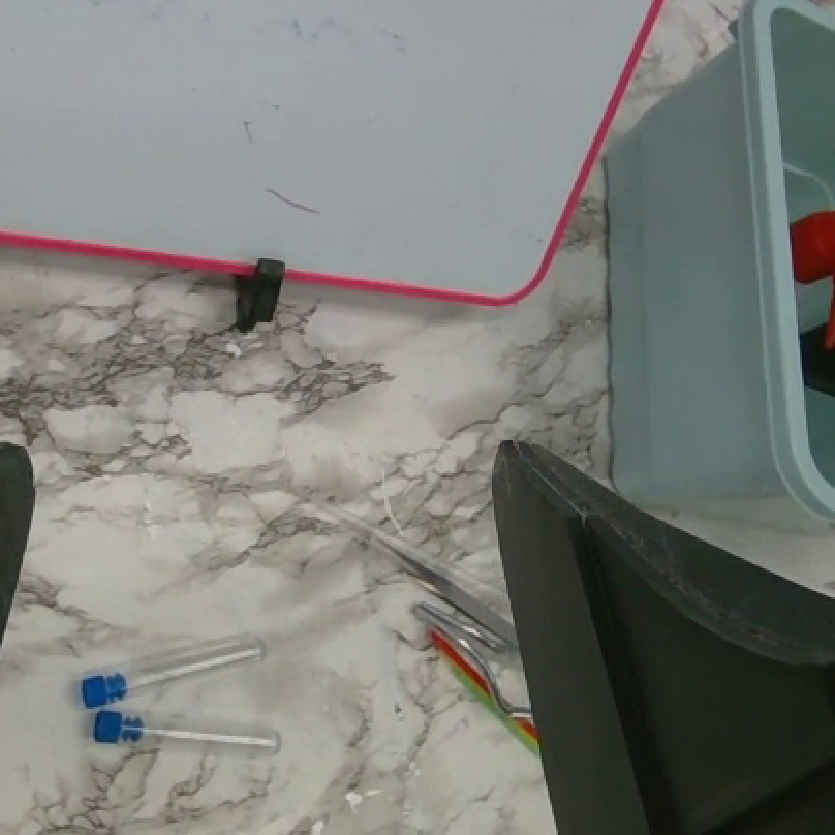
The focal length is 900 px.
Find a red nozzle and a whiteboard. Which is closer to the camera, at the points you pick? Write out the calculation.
Red nozzle: pixel (833, 234), depth ≈ 45.1 cm
Whiteboard: pixel (201, 54), depth ≈ 37.7 cm
Depths: 37.7 < 45.1
Answer: whiteboard
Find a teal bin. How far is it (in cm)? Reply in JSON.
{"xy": [815, 122], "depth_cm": 57.9}
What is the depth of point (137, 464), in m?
0.419
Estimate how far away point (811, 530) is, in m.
0.552
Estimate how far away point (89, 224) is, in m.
0.401
